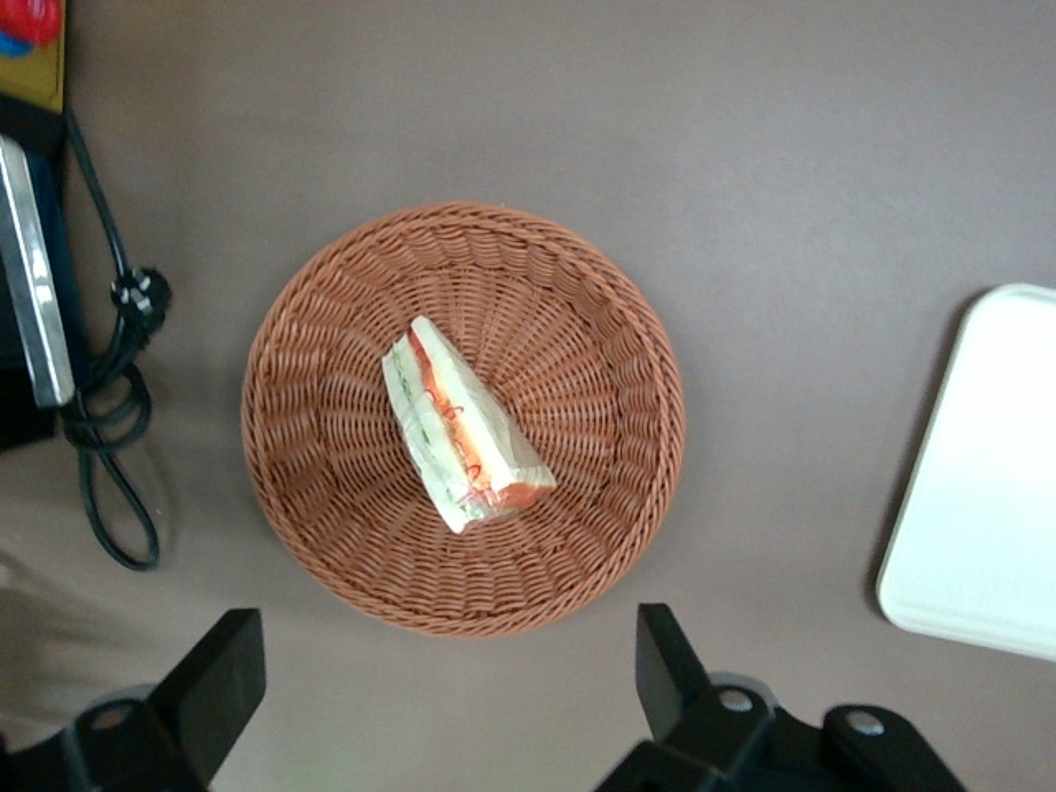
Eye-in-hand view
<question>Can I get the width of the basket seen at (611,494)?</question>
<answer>I'd say 29.0 centimeters.</answer>
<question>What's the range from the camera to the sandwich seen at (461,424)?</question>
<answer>Maybe 37.6 centimeters.</answer>
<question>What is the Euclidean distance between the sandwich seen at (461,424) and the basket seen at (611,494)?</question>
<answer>It's about 13.9 centimeters.</answer>
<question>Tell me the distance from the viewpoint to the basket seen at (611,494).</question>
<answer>That's 45.9 centimeters.</answer>
